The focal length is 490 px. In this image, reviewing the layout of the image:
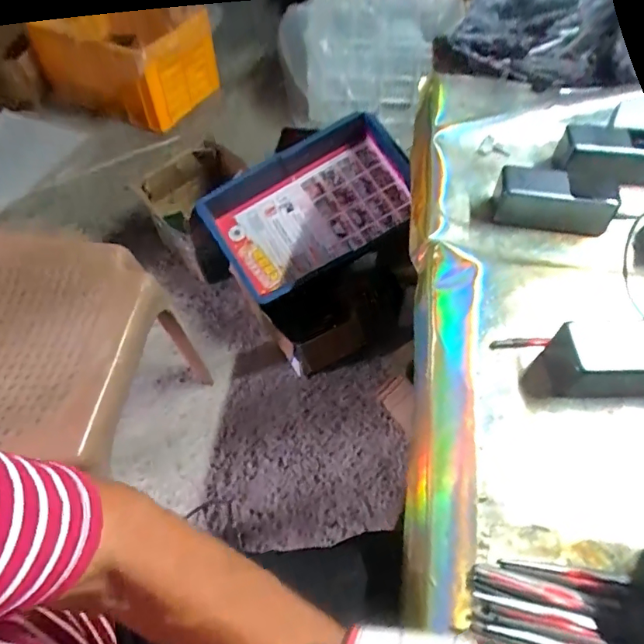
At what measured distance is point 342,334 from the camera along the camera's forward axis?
104.3 cm

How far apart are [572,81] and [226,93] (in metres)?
1.16

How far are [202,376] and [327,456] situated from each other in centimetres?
31.4

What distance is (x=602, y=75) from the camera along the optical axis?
2.391ft

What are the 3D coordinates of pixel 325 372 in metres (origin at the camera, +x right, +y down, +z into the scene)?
(0.008, 0.108, 1.059)

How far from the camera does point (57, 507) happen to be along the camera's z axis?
0.22 meters

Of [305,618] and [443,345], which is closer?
[305,618]

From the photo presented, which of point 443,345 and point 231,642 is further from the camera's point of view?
point 443,345

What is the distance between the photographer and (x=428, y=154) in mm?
676

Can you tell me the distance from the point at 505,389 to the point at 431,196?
27.2cm

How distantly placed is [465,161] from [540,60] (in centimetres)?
21.8

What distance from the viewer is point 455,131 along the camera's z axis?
678 mm

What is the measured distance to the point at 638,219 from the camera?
0.56 m

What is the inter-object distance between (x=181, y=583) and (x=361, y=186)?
35.42 inches

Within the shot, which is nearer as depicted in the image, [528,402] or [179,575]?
[179,575]

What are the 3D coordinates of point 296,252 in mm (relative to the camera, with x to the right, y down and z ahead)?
(-54, -145, 1031)

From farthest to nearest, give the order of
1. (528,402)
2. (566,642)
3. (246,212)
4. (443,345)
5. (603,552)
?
(246,212), (443,345), (528,402), (603,552), (566,642)

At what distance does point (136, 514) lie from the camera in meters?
0.26

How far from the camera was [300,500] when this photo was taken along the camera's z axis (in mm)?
911

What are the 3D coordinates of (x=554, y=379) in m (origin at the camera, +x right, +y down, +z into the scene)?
(0.204, 0.051, 0.432)

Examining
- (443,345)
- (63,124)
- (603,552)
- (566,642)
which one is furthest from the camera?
(63,124)

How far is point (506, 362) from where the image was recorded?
459mm

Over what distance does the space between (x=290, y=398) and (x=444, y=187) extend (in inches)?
22.33
